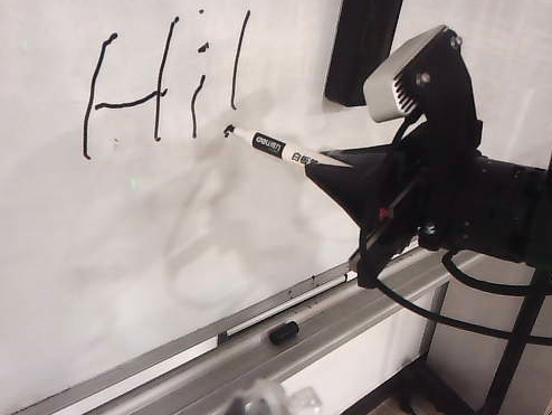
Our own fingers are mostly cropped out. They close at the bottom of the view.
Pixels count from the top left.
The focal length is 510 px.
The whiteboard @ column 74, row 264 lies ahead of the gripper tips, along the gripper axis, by 23.5 cm.
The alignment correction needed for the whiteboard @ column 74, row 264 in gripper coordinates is 15.2 cm left and 13.2 cm down.
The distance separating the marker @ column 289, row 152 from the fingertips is 29.1 cm.
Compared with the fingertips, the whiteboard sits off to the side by 15.2 cm left.
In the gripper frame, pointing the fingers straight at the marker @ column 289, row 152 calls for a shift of 0.2 cm right and 6.5 cm down.
